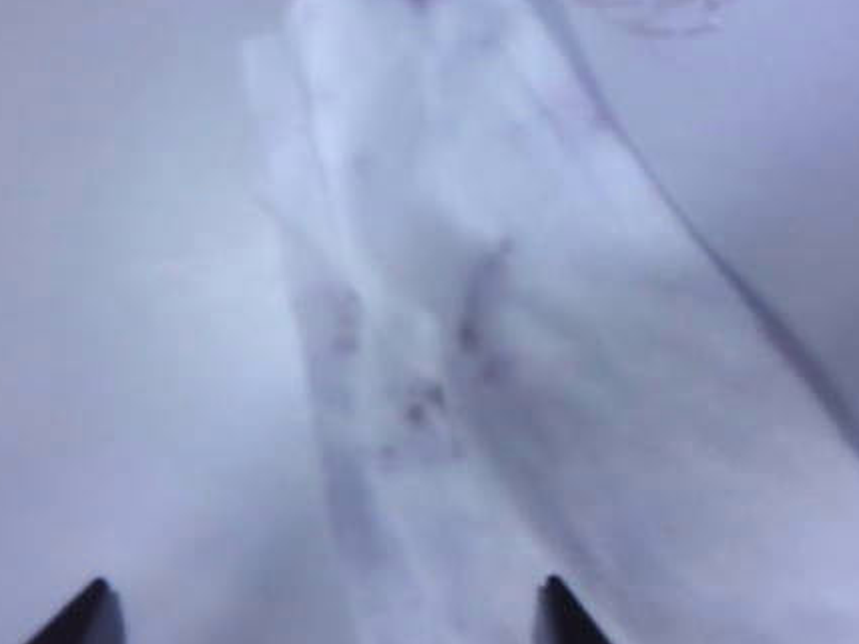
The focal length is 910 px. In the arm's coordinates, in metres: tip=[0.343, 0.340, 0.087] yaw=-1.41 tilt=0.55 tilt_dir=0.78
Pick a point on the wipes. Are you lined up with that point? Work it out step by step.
Wipes: pixel (506, 356)
Going straight down, the gripper lands at: (492, 414)
Offset right in the picture ≈ 0.003 m
Offset up in the picture ≈ 0.011 m
Picture right, in the arm's axes = (cos(yaw), sin(yaw)) = (cos(-1.41), sin(-1.41)) = (0.160, -0.987)
Picture up, in the arm's axes = (-sin(yaw), cos(yaw)) = (0.987, 0.160)
Move = offset right * picture right + offset up * picture up = 0.003 * (0.160, -0.987) + 0.011 * (0.987, 0.160) = (0.011, -0.001) m
New position = tip + move = (0.343, 0.340) + (0.011, -0.001) = (0.354, 0.339) m
Distance to move = sqrt(0.011^2 + (-0.001)^2) = 0.011 m
Lined up (within 0.02 m)? 0.011 < 0.02, so yes
